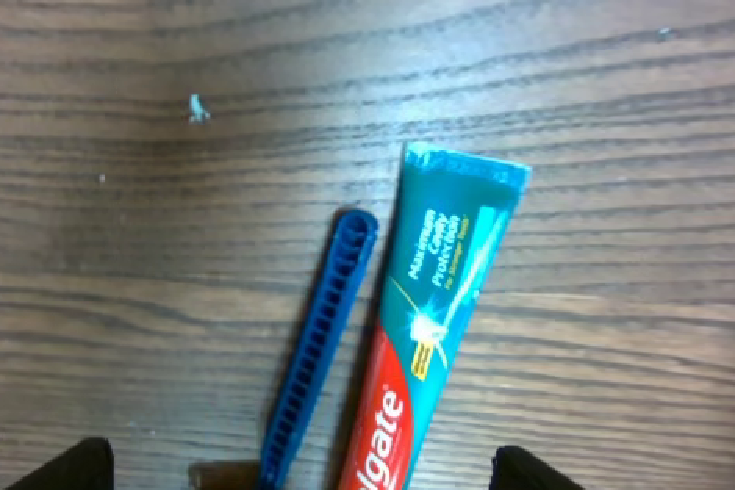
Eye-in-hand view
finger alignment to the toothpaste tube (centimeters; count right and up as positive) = 4, 3
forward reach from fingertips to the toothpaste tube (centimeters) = 7
